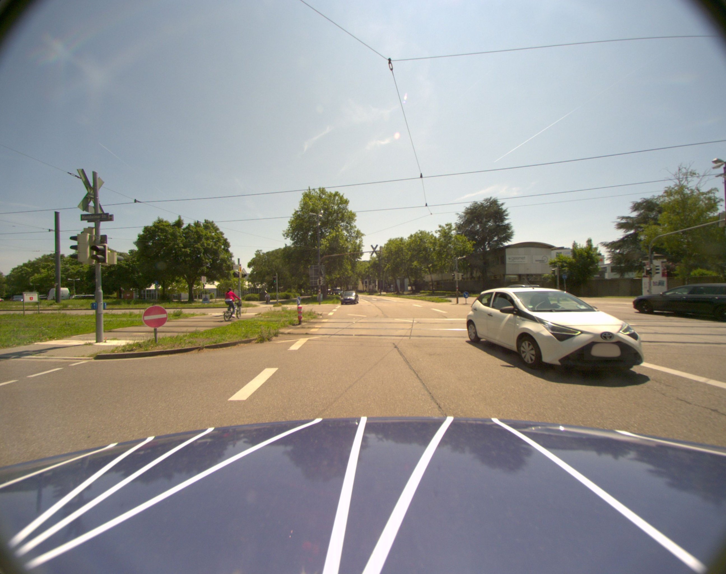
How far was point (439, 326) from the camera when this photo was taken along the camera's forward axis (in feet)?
36.0

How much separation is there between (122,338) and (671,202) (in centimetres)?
4565

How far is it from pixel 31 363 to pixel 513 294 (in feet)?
40.7

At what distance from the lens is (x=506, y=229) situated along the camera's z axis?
46290 millimetres

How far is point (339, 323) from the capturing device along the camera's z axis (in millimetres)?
12161

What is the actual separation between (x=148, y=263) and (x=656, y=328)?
48794 mm

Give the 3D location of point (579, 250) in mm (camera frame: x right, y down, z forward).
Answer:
(28633, -5180, 33975)

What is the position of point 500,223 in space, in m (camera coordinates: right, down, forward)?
(24.63, -12.04, 46.30)

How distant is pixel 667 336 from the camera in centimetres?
803

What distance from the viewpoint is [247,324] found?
1207 cm

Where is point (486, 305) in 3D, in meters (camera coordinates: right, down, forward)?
(3.02, 0.38, 6.32)

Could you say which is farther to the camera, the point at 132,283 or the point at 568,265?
the point at 132,283

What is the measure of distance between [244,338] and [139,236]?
38.5 metres

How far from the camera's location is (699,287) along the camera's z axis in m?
28.1

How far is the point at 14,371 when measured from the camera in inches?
223

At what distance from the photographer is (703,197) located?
26006 mm

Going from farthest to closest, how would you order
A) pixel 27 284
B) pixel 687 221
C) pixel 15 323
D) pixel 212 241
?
pixel 27 284 > pixel 212 241 > pixel 687 221 > pixel 15 323

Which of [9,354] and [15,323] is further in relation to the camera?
[15,323]

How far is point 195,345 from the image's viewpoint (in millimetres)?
7570

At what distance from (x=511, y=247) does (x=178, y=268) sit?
5319cm

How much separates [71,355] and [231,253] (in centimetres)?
3614

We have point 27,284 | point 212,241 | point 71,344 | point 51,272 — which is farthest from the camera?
point 27,284

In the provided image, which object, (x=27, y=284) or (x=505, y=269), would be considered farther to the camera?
(x=27, y=284)
